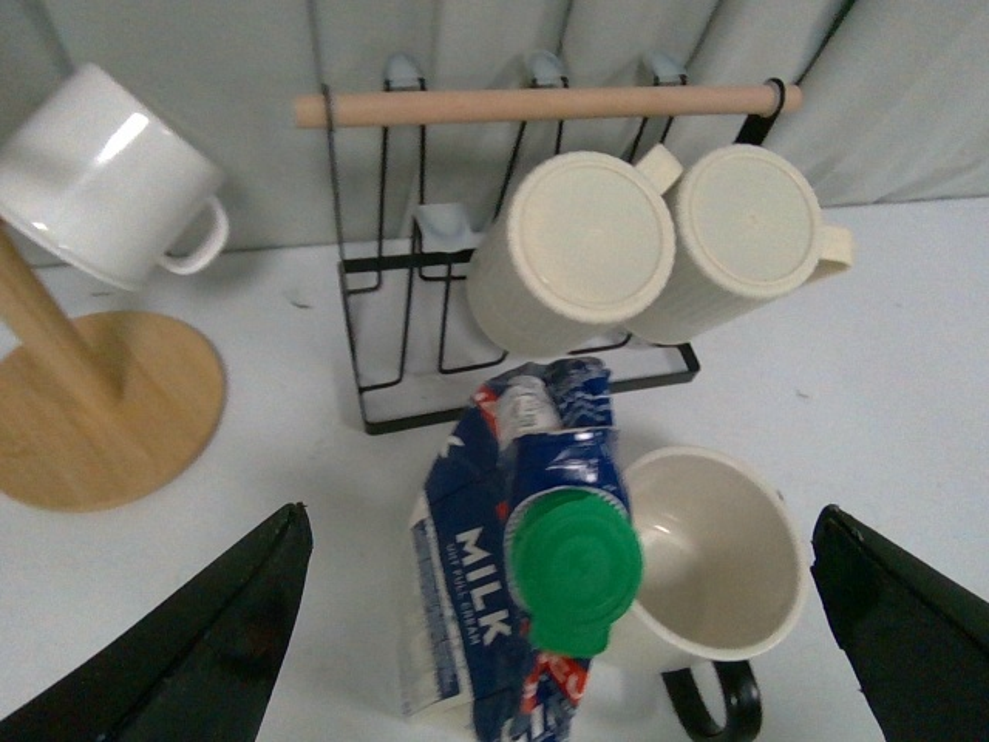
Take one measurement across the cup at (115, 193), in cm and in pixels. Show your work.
Real span ≈ 6.6 cm
Edge pixels: (61, 257), (170, 129)
Span in pixels = √((170 − 61)² + (257 − 129)²) = 168 px
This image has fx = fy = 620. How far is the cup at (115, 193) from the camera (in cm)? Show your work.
Distance from the camera = focal length × real span / span in pixels = 620 × 6.6 / 168 = 24.4 cm
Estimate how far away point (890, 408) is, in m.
0.439
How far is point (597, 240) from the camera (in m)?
0.253
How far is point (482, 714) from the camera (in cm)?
19.7
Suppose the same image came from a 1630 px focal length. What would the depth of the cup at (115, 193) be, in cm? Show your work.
Distance from the camera = focal length × real span / span in pixels = 1630 × 6.6 / 168 = 64.0 cm
